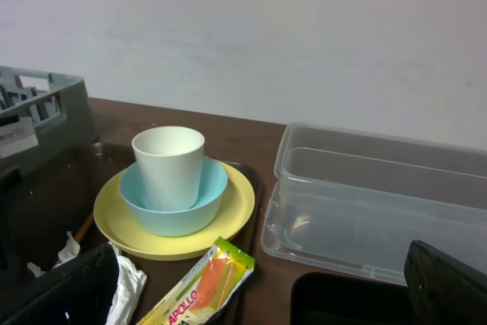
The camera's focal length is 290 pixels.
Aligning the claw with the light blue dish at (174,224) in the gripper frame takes 3.3 in left and 4.4 in down.
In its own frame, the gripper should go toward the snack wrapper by 1.9 in left and 5.3 in down.
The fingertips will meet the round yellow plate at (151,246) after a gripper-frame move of 4.3 in left, 5.3 in down and 6.5 in forward.
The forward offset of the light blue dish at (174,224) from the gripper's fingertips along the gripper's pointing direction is 6.9 in.
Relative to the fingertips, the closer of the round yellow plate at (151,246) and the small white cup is the round yellow plate.
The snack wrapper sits 9.7 in from the camera.
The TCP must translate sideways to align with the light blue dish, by 3.3 in left.
